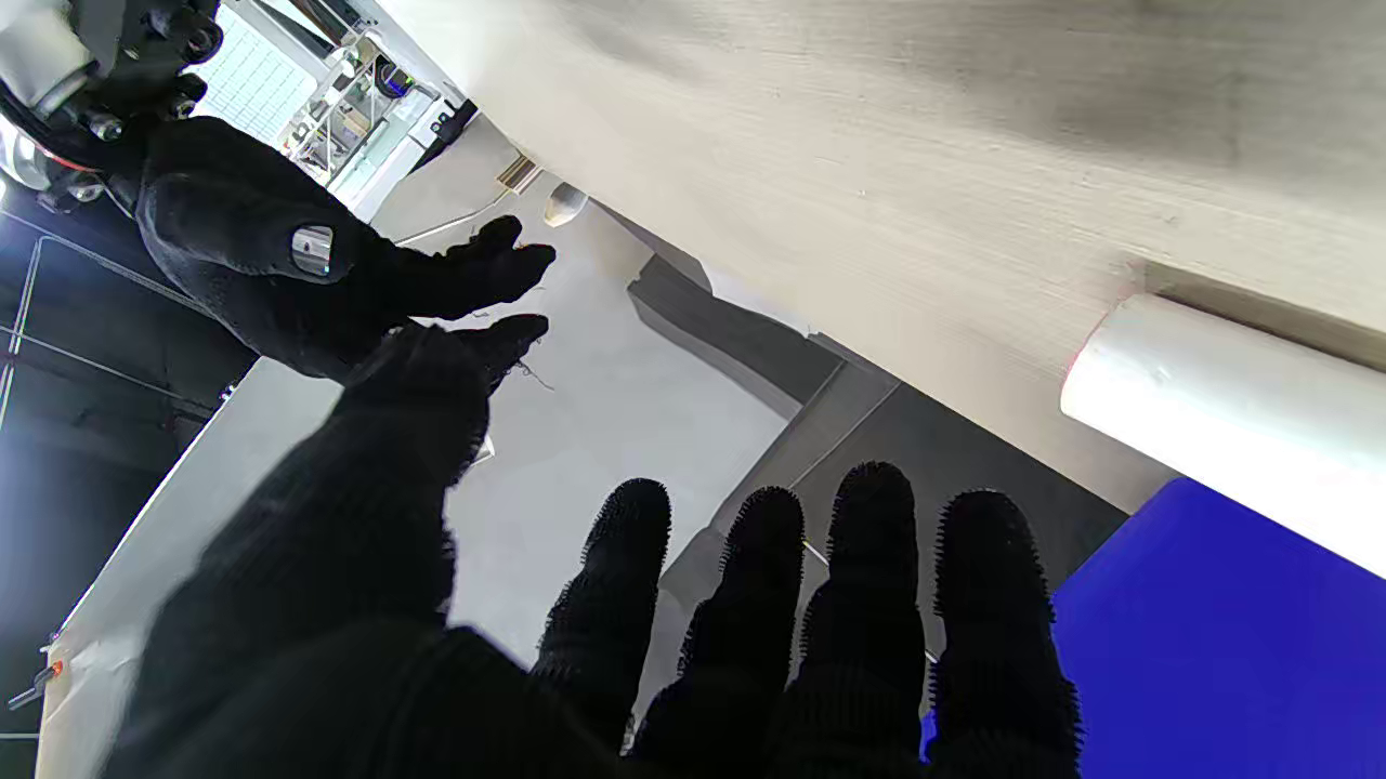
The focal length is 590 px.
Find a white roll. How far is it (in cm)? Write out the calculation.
Position in the image: (1249, 409)
Edge pixels: (1218, 490), (1294, 344)
Size in the image = sqrt((1294 - 1218)^2 + (490 - 344)^2) = 165 px
Real size: about 4.1 cm
Distance = focal length * real size / size in the image = 590 * 4.1 / 165 = 14.7 cm
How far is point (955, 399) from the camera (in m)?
0.398
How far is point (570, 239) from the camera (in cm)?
86.5
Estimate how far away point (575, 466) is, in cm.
69.5
